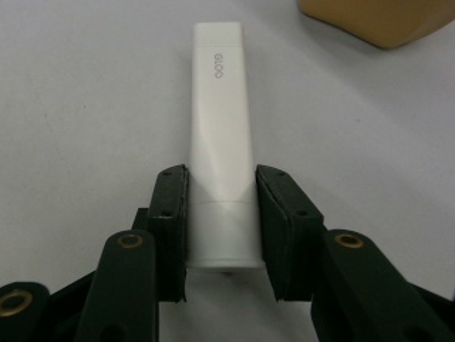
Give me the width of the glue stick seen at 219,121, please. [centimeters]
1.7 centimeters
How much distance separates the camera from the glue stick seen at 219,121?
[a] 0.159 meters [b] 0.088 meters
b
